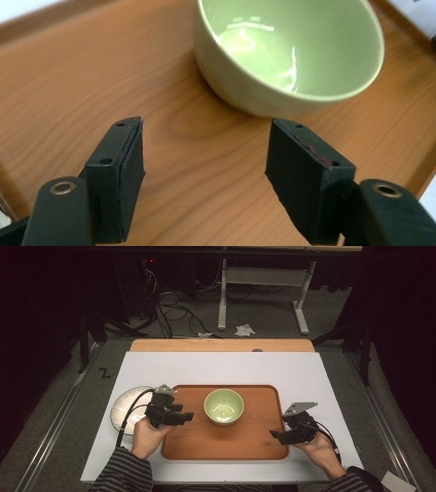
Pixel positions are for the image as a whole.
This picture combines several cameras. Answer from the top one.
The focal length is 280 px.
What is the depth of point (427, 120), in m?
0.249
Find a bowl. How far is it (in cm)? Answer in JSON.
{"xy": [288, 39], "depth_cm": 22.5}
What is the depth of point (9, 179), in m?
0.152
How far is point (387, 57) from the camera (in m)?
0.269
